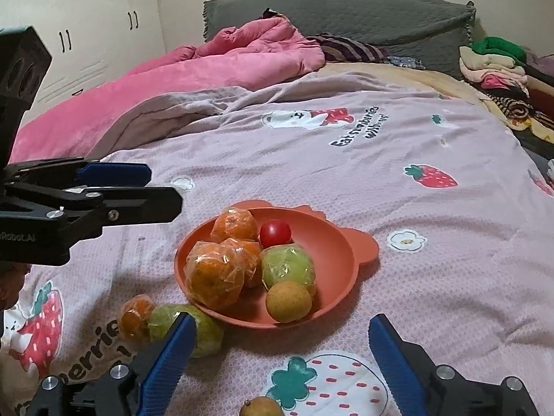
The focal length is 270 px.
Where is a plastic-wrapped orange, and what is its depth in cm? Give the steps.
Pixel: (235, 222)
Edge pixels: (213, 225), (256, 223)
Apparent span = sqrt((256 - 213)**2 + (225 - 223)**2) = 43 px
Real span ~ 3.9 cm
Depth = focal length * real span / apparent span = 270 * 3.9 / 43 = 24.5 cm
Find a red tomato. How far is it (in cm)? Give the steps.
Pixel: (276, 231)
Edge pixels: (259, 236), (290, 229)
Apparent span = sqrt((290 - 259)**2 + (236 - 229)**2) = 32 px
Real span ~ 2.9 cm
Depth = focal length * real span / apparent span = 270 * 2.9 / 32 = 24.5 cm
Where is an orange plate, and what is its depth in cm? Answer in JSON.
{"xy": [339, 251], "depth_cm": 21.6}
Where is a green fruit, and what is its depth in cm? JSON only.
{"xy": [208, 342], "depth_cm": 16.3}
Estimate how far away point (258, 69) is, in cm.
64.2
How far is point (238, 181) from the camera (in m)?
0.314
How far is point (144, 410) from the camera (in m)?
0.062
